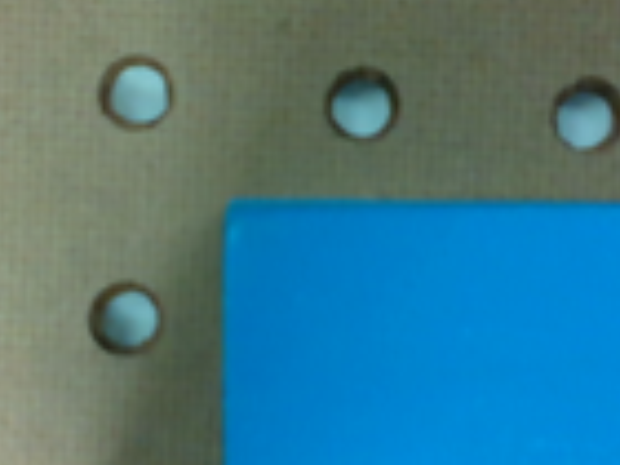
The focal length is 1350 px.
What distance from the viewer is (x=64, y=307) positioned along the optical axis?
0.494ft

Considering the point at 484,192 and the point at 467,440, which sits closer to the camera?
the point at 467,440

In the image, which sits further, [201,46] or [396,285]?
[201,46]

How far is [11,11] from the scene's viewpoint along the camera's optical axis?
149 mm

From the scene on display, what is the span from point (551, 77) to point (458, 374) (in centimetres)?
4.5

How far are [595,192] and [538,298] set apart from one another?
35 mm

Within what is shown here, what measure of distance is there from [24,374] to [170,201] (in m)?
0.025

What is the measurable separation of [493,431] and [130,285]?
48mm

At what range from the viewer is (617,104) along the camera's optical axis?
0.506 feet

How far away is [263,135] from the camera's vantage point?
15.1 cm

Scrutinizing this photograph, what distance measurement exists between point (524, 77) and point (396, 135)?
1.6cm

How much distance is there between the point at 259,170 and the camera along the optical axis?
0.496 feet

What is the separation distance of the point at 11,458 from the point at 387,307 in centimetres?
5.3

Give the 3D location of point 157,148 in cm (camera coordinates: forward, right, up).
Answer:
(15.0, -1.7, 0.9)

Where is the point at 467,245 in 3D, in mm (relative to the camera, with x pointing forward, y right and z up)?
(122, 14, -1)

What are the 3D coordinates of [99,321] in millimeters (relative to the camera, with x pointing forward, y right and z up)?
(153, -24, -10)

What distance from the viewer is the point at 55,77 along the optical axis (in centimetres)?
14.9

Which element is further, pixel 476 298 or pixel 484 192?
pixel 484 192

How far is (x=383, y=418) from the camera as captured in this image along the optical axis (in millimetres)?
122

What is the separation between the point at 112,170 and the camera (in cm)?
15.0

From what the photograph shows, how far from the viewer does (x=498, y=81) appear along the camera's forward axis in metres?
0.152
